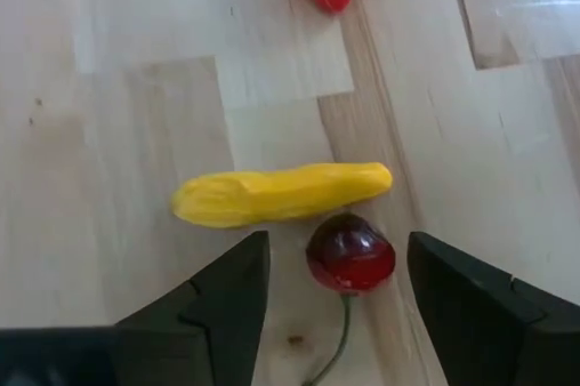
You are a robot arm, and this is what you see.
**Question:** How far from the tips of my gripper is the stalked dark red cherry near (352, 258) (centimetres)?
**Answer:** 0.8 cm

